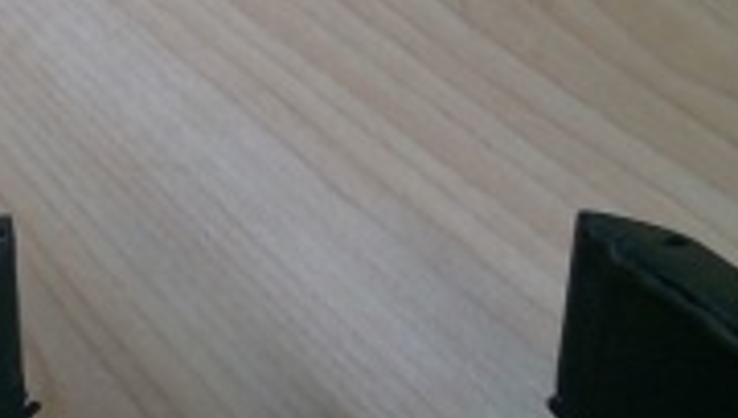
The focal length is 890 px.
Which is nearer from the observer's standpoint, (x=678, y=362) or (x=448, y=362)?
(x=678, y=362)

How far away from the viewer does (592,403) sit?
0.315 feet

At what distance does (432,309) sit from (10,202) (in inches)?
2.59

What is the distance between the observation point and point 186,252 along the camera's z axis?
13.1 cm

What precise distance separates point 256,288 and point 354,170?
0.027m

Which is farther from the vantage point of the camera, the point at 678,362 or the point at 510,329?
the point at 510,329

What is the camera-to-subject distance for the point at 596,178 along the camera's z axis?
162 millimetres

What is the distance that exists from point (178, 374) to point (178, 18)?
61 mm

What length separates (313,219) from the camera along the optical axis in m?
0.140

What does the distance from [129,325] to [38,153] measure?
3.0 cm

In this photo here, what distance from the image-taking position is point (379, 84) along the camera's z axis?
15.5 centimetres

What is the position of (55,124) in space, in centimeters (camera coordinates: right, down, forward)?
(-4.8, -1.3, 13.2)

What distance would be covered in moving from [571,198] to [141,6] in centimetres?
8.0

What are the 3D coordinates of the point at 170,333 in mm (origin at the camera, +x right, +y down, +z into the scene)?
(-29, 18, 125)

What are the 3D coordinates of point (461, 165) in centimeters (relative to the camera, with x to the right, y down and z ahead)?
(1.4, -0.7, 15.3)

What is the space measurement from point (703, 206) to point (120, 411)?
0.350ft

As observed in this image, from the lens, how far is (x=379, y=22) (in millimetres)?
161

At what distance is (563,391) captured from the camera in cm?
10.2

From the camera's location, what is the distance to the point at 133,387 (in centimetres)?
12.0

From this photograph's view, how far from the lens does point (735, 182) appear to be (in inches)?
6.75
